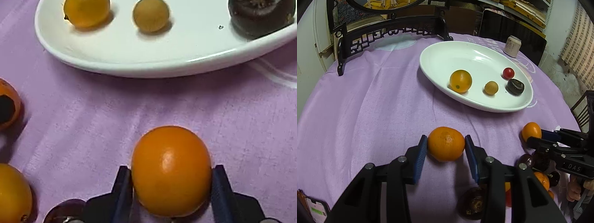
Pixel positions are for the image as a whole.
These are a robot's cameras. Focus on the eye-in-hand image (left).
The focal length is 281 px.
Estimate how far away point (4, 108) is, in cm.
16.2
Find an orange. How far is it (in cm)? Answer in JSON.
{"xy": [172, 170], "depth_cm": 10.7}
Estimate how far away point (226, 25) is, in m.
0.18
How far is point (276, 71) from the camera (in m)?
0.16
